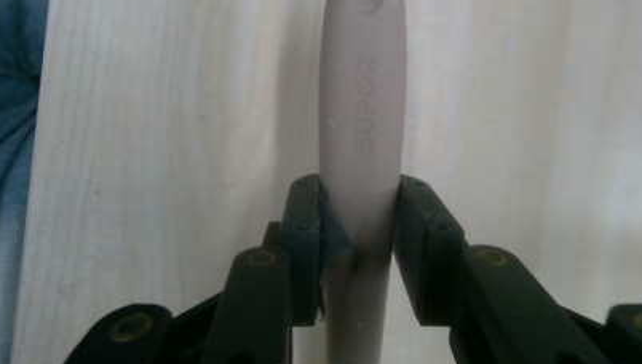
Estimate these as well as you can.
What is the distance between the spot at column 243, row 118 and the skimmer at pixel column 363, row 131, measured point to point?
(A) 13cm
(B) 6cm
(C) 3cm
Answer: B
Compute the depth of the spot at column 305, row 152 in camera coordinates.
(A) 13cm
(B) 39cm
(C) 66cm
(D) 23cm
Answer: A
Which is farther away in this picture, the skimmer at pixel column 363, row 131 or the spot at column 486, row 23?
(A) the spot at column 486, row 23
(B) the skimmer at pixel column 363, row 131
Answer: A
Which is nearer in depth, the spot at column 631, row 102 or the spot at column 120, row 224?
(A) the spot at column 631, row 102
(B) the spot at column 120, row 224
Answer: B
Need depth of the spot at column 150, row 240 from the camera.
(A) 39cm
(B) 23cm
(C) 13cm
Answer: C
